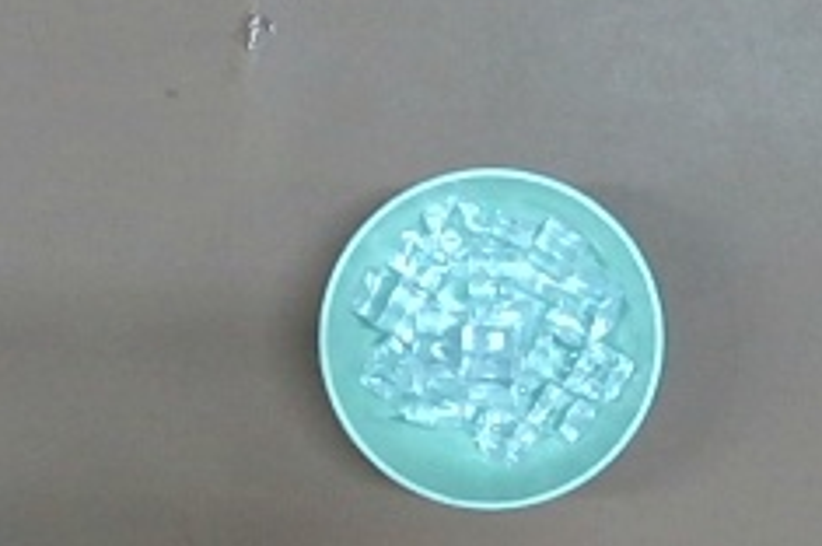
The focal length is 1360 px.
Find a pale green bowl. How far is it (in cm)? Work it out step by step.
Pixel: (348, 355)
Edge pixels: (320, 339), (666, 339)
Apparent size = 666 − 320 = 346 px
Actual size ≈ 13.6 cm
Distance from the camera = focal length × actual size / apparent size = 1360 × 13.6 / 346 = 53.5 cm
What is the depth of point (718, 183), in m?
0.565
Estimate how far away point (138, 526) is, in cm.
59.5
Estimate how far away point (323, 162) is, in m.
0.569
